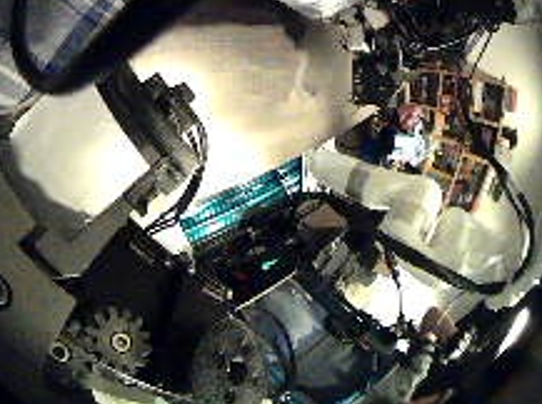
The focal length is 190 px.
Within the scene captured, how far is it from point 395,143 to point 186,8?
1.67m

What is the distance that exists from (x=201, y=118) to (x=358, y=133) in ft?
7.32

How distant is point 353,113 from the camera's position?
15.26 inches

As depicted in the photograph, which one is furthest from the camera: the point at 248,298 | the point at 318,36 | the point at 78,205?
the point at 248,298

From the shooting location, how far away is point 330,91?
0.31m

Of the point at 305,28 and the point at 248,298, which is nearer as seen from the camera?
the point at 305,28

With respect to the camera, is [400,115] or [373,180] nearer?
[373,180]

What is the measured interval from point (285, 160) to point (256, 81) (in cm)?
14.6

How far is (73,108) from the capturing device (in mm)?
104

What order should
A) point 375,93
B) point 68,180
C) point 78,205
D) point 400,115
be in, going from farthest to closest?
point 400,115 → point 375,93 → point 78,205 → point 68,180

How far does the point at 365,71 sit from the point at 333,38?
0.453 feet

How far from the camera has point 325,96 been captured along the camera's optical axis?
305mm

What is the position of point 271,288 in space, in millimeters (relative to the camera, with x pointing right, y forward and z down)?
(4, 377, 170)

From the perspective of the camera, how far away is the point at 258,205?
0.47 metres

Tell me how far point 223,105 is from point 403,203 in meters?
0.36

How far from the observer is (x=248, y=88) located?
20.9 cm

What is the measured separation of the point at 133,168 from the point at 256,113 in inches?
6.79

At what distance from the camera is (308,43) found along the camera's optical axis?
0.740 feet

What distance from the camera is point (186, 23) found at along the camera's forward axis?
0.400ft

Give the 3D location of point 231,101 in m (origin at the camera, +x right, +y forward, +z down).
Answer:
(-0.047, 0.205, -0.122)

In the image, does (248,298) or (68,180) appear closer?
(68,180)

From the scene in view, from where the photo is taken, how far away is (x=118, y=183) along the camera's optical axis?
0.577ft

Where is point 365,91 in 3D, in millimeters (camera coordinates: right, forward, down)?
(128, 202, -129)
